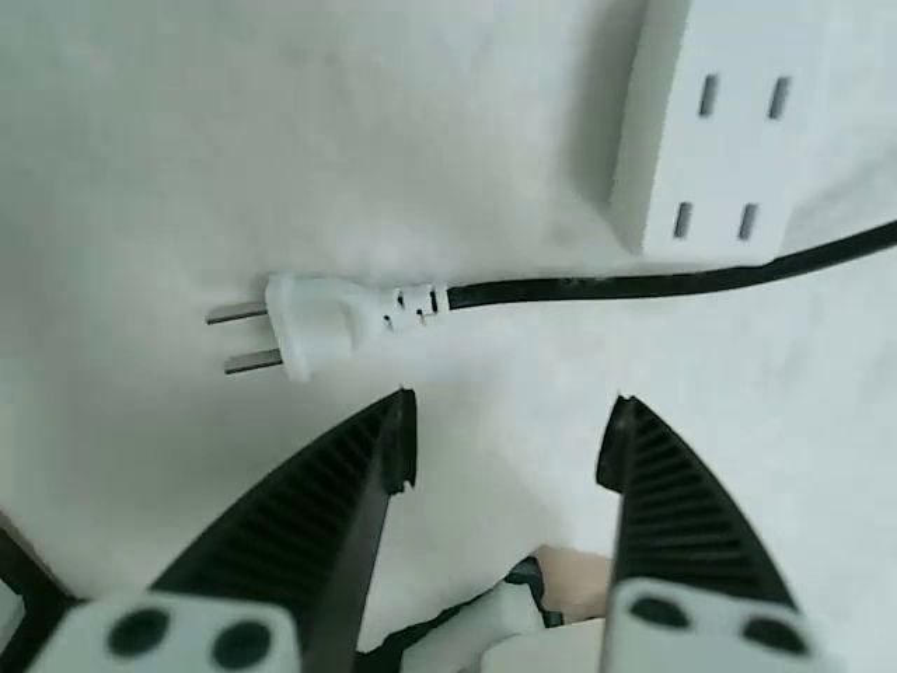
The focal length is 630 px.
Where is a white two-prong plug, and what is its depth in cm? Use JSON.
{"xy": [325, 318], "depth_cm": 14.9}
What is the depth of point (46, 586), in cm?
19.4
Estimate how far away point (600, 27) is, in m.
0.122
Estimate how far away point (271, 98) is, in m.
0.128
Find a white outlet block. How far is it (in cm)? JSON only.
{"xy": [721, 101], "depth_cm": 11.5}
